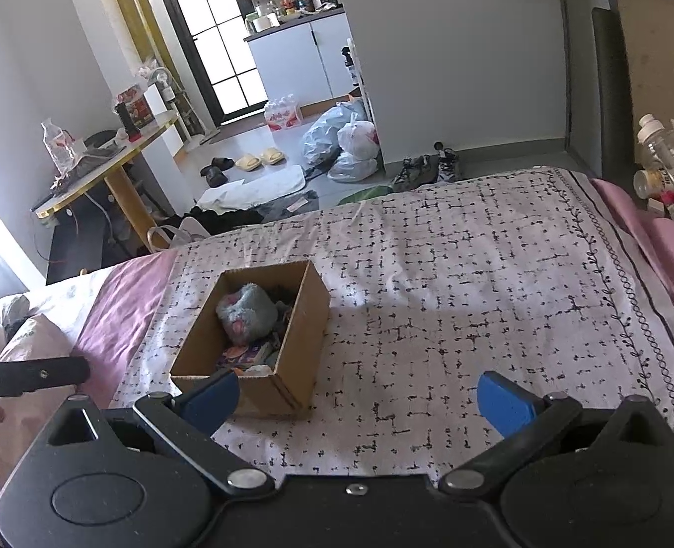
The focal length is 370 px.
Between the point at (103, 141) and the point at (154, 326), the one more in the foreground is the point at (154, 326).
In this photo, of the point at (455, 148) and the point at (175, 136), the one closer to the camera is the point at (455, 148).
The picture puts the point at (535, 259) at a depth of 50 centimeters.
From the look of it, the point at (120, 111) is 85 centimeters from the camera.
From the lens, the point at (502, 410) is about 10 centimeters away.
Going straight from the point at (154, 326) to the point at (103, 141) covers 129 centimeters.
The distance separating the point at (175, 136) and the point at (455, 148) is roughly 237 centimeters.
